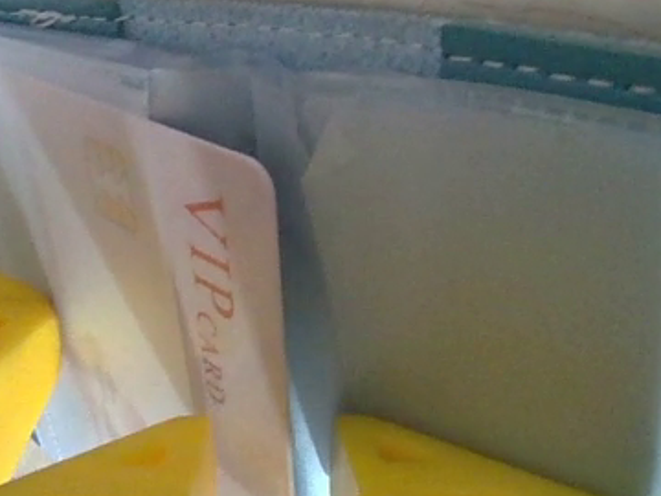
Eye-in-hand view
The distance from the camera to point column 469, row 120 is 7.0 centimeters.
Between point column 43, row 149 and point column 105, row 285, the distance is 2.1 centimeters.
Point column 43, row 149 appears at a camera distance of 9.7 centimeters.
